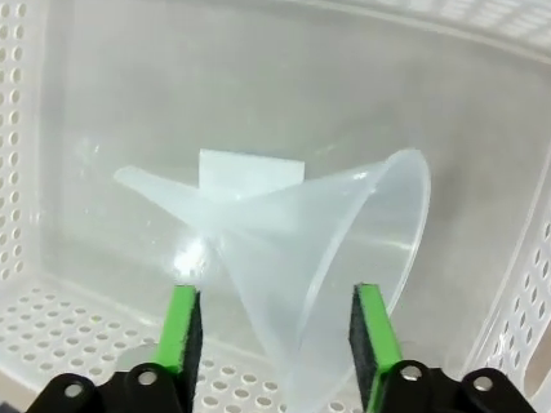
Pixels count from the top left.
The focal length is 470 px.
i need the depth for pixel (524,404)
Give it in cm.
8.8 cm
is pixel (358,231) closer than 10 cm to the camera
no
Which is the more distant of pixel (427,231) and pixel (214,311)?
pixel (214,311)
